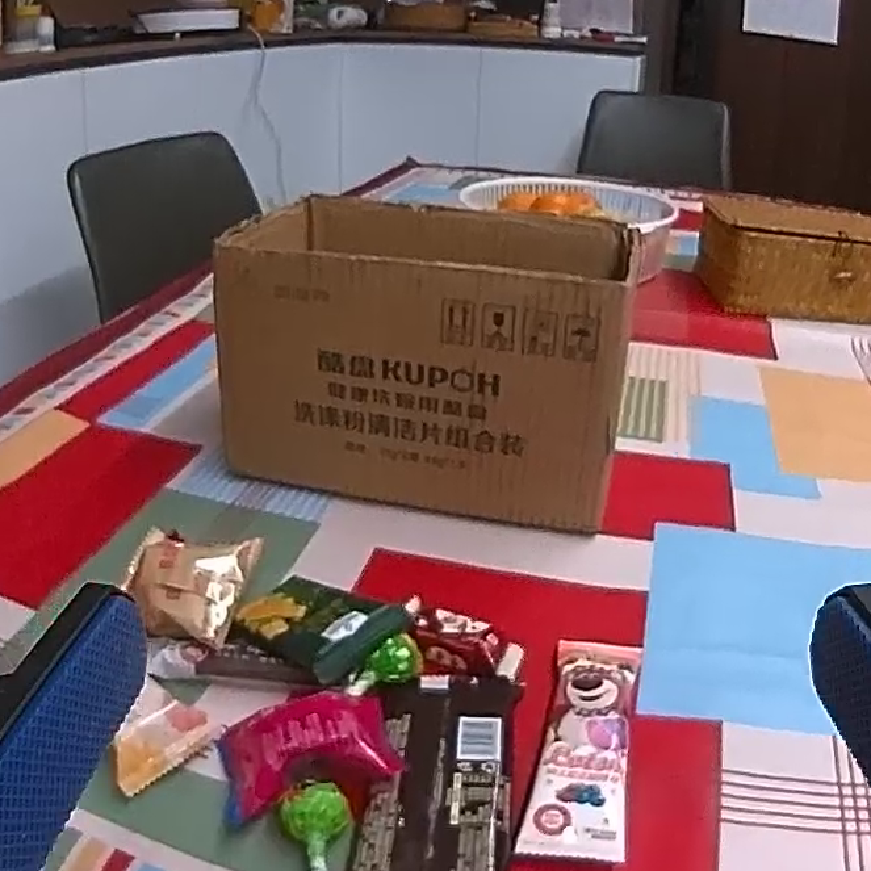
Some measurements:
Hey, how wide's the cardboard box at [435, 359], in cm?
approximately 23cm
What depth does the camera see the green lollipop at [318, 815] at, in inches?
approximately 10in
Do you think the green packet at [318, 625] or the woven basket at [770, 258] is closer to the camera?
the green packet
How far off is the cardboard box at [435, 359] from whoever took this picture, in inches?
approximately 17in
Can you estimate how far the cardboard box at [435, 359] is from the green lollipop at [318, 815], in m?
approximately 0.24m
